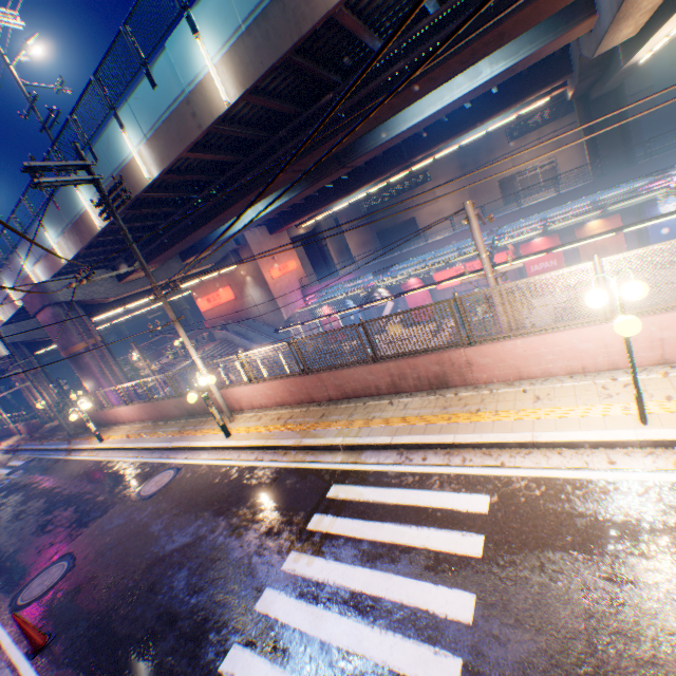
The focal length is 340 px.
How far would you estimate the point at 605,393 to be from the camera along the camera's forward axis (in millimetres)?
6090

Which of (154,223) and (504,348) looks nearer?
(504,348)

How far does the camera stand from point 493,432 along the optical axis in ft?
20.8

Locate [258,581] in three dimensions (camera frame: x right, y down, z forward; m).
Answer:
(-1.34, 4.10, 5.69)

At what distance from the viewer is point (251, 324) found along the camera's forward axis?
37875mm

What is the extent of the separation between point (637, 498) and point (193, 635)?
22.0 ft

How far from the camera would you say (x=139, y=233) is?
1934cm

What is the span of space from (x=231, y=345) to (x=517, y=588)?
106 ft

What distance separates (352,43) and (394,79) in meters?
1.70

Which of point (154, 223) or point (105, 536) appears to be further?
point (154, 223)

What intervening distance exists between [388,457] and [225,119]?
12109 mm

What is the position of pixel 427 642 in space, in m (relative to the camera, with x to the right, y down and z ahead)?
(1.04, 3.54, 3.92)

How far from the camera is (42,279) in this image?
70.4 ft

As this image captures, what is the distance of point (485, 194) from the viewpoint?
44.1 meters

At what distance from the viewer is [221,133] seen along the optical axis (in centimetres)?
1182

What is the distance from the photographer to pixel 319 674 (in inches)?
160

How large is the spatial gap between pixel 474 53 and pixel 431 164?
38.7 metres

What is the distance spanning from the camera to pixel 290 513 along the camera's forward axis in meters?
6.90

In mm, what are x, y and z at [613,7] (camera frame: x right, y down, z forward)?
(8077, -9689, 9922)

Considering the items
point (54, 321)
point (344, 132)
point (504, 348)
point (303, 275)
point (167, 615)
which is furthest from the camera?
point (303, 275)

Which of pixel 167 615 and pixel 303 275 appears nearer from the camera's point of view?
pixel 167 615

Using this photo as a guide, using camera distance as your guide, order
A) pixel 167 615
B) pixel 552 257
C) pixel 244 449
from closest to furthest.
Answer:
pixel 167 615 → pixel 244 449 → pixel 552 257

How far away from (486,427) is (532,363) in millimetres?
1821
